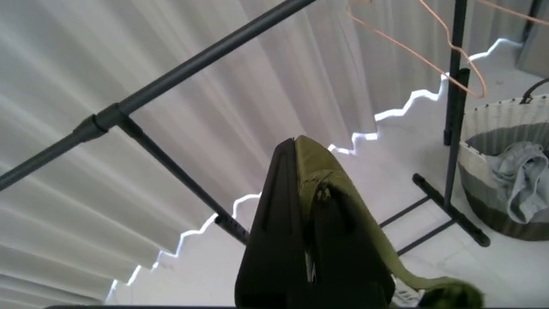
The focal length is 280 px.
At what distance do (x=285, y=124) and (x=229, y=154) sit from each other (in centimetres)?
33.1

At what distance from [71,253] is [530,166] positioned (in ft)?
6.336

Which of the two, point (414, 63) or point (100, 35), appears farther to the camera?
point (414, 63)

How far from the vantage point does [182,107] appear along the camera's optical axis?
1.176 meters

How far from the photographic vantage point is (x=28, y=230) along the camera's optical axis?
124.4 cm

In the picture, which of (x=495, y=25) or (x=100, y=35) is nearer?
(x=100, y=35)

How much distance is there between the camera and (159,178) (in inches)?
53.54

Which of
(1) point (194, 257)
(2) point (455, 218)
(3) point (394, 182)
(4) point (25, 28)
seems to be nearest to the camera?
(4) point (25, 28)

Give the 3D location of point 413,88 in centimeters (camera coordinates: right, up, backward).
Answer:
(81.1, 39.3, -161.7)

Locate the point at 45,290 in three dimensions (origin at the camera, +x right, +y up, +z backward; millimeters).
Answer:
(-1263, -743, -1488)

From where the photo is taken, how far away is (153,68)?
3.384ft

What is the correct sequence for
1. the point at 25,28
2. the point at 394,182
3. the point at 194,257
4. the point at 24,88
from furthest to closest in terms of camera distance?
the point at 194,257, the point at 394,182, the point at 24,88, the point at 25,28

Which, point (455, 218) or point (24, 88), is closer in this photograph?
point (24, 88)

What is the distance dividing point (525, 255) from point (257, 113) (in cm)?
121.1

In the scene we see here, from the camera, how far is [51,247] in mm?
1338

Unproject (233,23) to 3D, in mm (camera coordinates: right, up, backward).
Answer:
(-157, 499, -1036)

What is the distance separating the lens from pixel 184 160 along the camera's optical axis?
4.438ft

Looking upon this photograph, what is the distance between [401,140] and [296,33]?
843 millimetres

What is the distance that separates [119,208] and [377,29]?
1.523 m

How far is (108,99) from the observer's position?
1036 millimetres

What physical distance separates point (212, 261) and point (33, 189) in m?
0.902

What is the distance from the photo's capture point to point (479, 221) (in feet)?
3.752

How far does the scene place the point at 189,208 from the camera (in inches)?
61.59
